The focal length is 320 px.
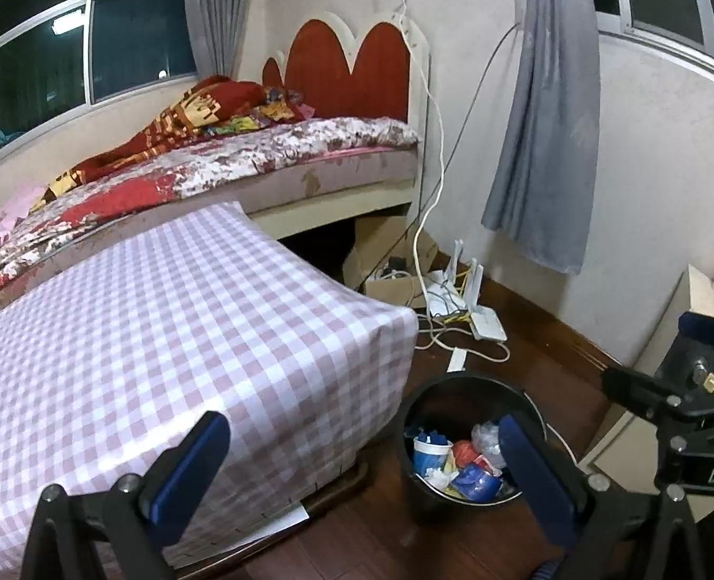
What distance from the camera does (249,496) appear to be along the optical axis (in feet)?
0.943

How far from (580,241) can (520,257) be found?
0.323 metres

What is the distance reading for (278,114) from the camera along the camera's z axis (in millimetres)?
1364

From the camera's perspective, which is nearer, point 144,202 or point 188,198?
point 144,202

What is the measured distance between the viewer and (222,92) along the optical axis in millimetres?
1292

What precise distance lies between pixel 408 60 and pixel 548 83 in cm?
56.3

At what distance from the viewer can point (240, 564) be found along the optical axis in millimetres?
402

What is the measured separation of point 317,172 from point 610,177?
0.794m

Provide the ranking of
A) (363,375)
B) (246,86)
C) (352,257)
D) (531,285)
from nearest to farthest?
1. (363,375)
2. (531,285)
3. (352,257)
4. (246,86)

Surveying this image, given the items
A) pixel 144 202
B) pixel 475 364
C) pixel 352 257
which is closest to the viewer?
pixel 144 202

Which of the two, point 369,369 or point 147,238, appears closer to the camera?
point 369,369

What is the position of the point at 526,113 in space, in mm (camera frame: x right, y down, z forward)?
(400, -435, 613)

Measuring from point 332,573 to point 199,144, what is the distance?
149.6cm

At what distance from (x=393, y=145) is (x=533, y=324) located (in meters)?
0.739

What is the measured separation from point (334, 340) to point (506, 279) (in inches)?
35.21

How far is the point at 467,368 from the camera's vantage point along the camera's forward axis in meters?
0.825

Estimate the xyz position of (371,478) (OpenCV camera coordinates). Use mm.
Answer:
(29, 381, 575)

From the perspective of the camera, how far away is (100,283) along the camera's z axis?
412 millimetres

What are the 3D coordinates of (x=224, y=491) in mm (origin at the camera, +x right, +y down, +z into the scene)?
(-132, 194, 251)

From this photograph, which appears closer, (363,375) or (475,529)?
(363,375)

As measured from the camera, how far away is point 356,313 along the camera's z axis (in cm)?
31.7

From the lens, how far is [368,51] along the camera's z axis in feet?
3.344

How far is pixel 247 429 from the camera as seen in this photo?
24.2cm
